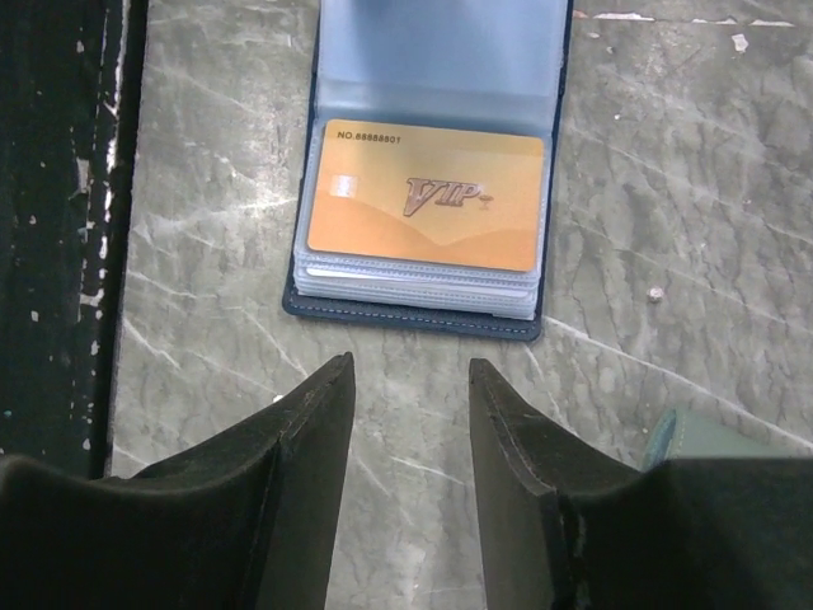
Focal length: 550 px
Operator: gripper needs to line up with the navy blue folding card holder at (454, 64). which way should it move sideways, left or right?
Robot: right
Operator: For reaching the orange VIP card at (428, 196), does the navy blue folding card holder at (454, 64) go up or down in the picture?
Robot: down
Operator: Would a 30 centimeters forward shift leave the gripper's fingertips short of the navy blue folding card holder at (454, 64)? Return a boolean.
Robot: False
